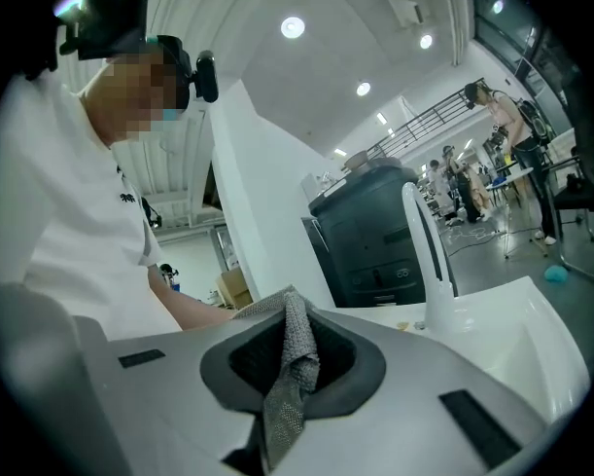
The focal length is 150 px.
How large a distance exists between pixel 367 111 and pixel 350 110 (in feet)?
2.309

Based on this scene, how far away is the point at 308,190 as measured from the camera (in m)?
2.315

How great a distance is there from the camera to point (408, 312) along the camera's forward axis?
358mm

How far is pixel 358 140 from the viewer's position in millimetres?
4340

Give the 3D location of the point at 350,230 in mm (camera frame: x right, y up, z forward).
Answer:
(259, 38, 686)

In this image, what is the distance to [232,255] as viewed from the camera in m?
2.169

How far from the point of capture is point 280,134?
250.3 centimetres

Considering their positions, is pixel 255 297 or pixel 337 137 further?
pixel 337 137

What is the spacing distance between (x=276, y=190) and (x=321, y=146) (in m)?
4.758

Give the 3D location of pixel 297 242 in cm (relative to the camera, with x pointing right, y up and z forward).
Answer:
(0.0, -2.1, 63.4)

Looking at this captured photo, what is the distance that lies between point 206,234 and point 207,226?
7.18 inches

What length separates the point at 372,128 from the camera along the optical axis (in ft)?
13.032

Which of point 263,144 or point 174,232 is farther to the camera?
point 174,232

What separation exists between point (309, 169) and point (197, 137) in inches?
76.30

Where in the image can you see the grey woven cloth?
[291, 373]

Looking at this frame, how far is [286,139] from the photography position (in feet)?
8.409

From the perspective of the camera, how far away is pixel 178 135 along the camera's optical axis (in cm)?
125.2

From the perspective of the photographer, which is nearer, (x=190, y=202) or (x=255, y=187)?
(x=255, y=187)
